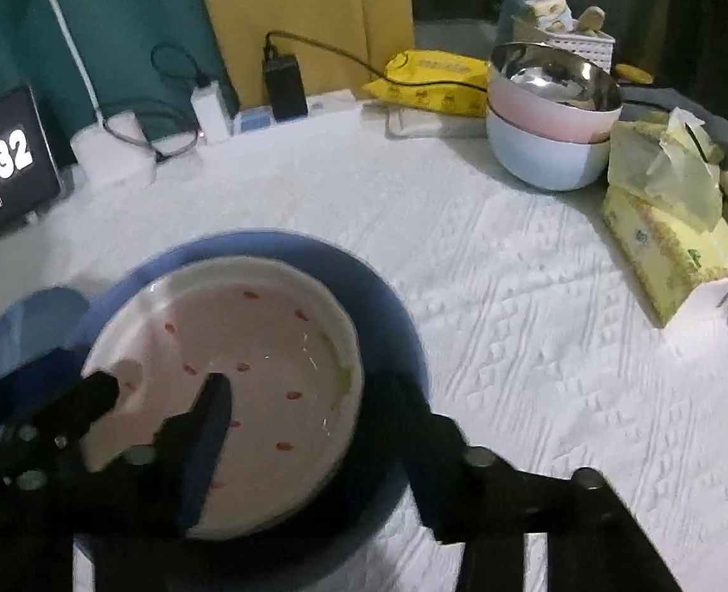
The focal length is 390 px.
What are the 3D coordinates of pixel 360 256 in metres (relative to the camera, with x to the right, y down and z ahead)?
(-0.002, -0.028, 0.279)

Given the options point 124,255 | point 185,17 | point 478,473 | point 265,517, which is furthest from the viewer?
point 185,17

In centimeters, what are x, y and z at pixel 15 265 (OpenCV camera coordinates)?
(-38.8, -3.1, 30.4)

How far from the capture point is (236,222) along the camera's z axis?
12.40 inches

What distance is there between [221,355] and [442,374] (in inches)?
4.74

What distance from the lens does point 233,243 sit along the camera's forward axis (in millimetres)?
176

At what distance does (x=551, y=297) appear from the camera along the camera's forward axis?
0.239 meters

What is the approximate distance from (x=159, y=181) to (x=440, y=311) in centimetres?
32.9

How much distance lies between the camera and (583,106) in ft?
0.828

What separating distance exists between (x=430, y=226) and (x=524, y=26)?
0.271 meters

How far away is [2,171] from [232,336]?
448 mm

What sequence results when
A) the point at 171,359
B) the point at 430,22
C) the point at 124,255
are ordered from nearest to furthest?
the point at 171,359 < the point at 124,255 < the point at 430,22

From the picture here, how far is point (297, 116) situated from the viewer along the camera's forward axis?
0.377 m

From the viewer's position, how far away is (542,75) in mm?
271

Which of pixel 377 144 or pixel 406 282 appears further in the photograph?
pixel 377 144

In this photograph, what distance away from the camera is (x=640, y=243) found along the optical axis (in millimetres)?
224

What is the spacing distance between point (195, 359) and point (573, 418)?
0.653 feet

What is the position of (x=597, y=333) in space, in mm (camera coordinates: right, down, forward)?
(151, 25, 217)

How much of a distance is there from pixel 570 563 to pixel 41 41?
22.66 inches

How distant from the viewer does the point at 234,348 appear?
0.164 m

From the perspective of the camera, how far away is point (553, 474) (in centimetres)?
17.0

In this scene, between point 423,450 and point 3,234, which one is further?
point 3,234

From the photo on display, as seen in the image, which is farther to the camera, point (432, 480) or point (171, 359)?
point (171, 359)
